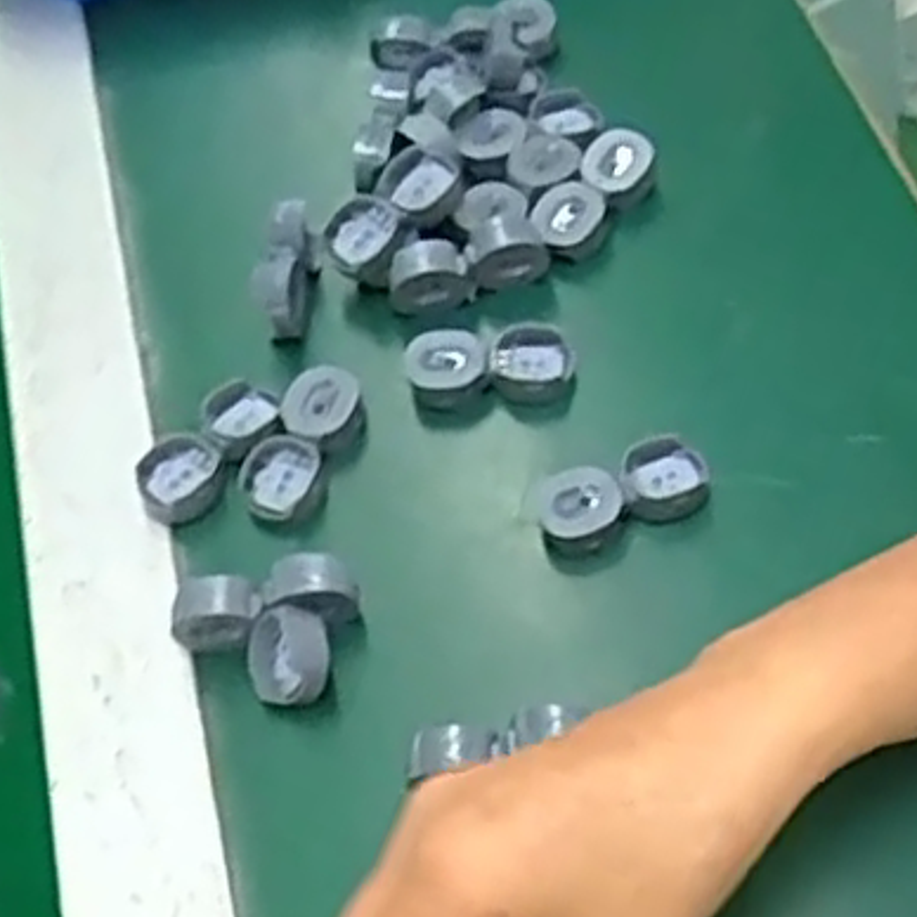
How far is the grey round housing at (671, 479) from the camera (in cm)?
46.0
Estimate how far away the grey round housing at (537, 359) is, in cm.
49.0
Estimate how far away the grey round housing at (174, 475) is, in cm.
47.5
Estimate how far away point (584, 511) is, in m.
0.444
